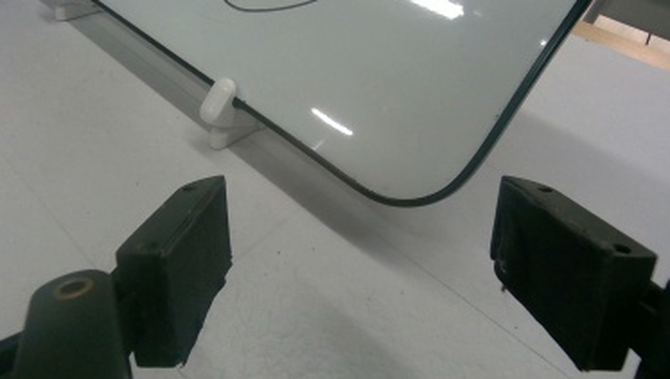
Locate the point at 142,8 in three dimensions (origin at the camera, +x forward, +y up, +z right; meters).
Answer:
(0.211, 0.101, -0.107)

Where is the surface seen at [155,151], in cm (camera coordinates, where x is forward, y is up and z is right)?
(19.4, 1.9, -9.0)

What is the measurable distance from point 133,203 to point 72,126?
65mm

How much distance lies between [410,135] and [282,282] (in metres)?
0.077

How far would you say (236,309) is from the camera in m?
0.148

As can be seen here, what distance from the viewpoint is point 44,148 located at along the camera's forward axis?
0.608 ft

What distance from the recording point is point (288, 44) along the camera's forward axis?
172 millimetres

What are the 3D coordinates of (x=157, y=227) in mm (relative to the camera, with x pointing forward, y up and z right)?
(72, -7, -33)

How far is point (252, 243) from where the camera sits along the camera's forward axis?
167 mm

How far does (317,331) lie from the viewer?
0.147m

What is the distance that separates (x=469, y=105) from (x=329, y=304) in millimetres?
92

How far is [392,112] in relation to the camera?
152 millimetres

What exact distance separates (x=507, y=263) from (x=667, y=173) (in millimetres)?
209

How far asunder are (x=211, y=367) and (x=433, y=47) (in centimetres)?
14.0

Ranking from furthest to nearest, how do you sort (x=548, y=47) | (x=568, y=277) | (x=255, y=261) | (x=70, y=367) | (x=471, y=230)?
(x=471, y=230)
(x=255, y=261)
(x=548, y=47)
(x=568, y=277)
(x=70, y=367)

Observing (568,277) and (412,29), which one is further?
(412,29)

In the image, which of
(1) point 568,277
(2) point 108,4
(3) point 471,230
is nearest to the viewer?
(1) point 568,277

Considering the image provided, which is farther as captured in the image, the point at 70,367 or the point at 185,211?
the point at 185,211

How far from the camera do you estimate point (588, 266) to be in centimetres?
7.1

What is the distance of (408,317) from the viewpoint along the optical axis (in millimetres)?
155

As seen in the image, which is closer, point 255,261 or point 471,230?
point 255,261

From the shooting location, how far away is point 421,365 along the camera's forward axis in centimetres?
14.4

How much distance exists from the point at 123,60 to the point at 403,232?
0.201 metres
